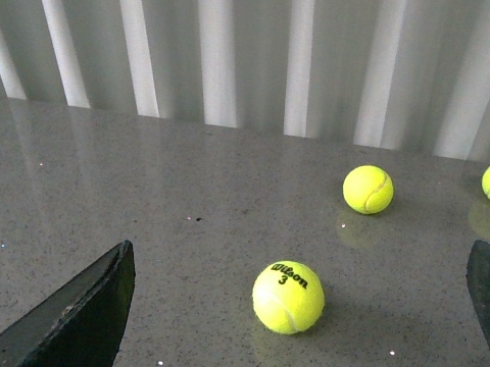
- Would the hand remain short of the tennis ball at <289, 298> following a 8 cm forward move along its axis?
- Yes.
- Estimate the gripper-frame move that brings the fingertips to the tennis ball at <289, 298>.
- Right: 1.7 cm, down: 20.8 cm and forward: 17.9 cm.
